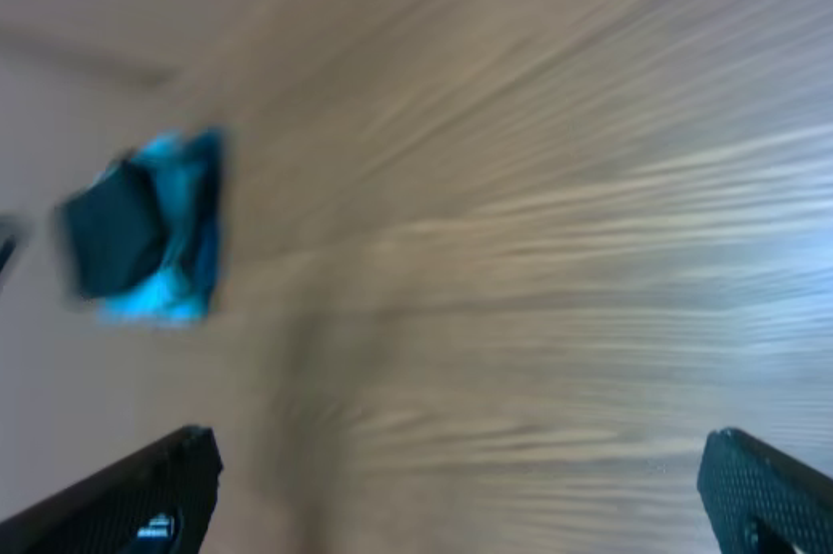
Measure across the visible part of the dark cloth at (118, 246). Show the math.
Real size ≈ 15.3 cm
Endpoints: (103, 179), (128, 290)
Apparent size = √((128 - 103)² + (290 - 179)²) = 114 px
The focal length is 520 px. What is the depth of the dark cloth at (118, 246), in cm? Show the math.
Depth = focal length × real size / apparent size = 520 × 15.3 / 114 = 69.8 cm
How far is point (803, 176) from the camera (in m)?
0.265
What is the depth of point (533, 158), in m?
0.381
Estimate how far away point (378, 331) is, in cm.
48.5
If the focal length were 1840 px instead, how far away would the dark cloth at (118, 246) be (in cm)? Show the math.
Depth = focal length × real size / apparent size = 1840 × 15.3 / 114 = 246.9 cm
